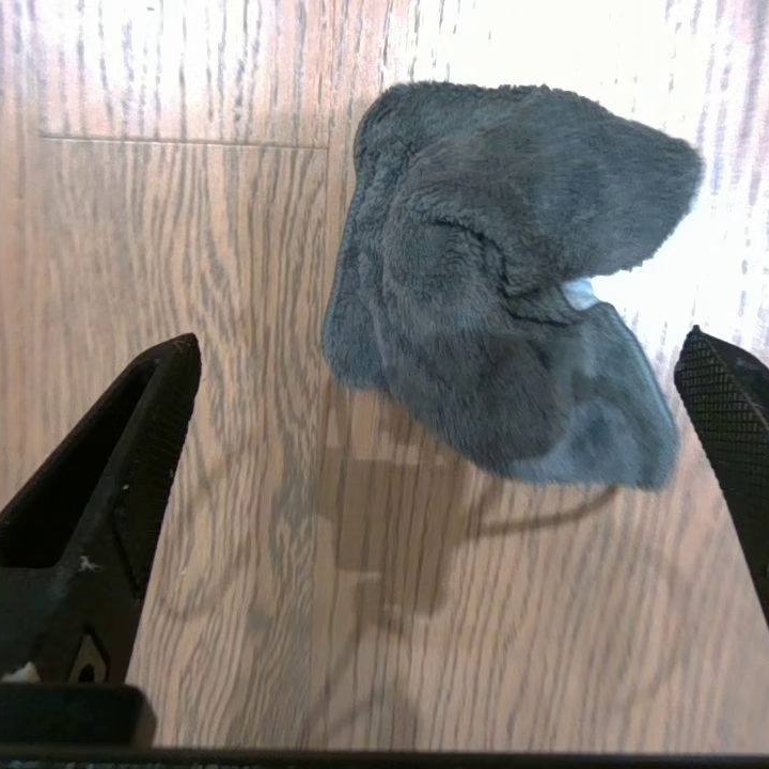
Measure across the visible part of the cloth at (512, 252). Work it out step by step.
True size ≈ 14.5 cm
Edge pixels: (492, 473), (528, 85)
Size in pixels = √((528 - 492)² + (473 - 85)²) = 390 px
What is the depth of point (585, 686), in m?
0.31
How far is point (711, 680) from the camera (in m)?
0.30
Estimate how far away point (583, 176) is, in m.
0.22
